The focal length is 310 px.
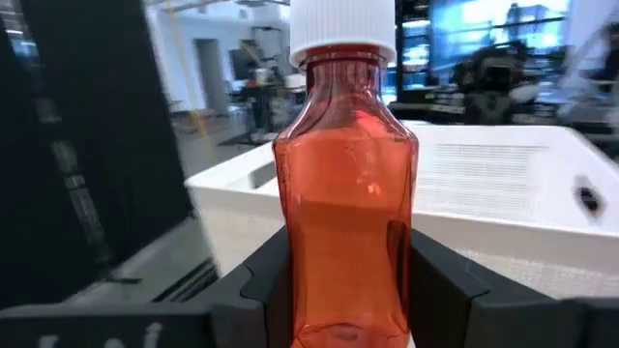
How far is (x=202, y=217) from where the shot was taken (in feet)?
1.05

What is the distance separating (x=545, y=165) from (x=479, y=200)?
92mm

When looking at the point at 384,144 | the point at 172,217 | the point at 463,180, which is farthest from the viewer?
the point at 172,217

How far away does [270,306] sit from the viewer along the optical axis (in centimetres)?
6.2

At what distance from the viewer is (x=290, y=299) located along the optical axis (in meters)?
0.08

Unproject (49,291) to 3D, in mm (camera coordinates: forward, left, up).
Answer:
(1648, 1396, -606)

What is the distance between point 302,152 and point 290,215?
0.059 feet

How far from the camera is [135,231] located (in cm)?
212.2

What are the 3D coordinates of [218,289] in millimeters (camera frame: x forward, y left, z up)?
(63, 19, -23)

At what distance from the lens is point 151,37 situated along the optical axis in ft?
7.21

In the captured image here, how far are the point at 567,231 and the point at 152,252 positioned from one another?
2.38 metres

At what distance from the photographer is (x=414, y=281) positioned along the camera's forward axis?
83mm

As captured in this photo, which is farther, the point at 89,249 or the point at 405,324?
the point at 89,249

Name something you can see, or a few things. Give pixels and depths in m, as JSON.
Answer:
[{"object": "white cap", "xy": [342, 27], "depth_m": 0.079}]

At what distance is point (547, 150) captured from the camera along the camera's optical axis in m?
0.39

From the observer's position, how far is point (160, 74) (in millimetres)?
2290

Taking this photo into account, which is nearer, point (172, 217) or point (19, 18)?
point (19, 18)

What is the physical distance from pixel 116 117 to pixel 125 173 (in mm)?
363
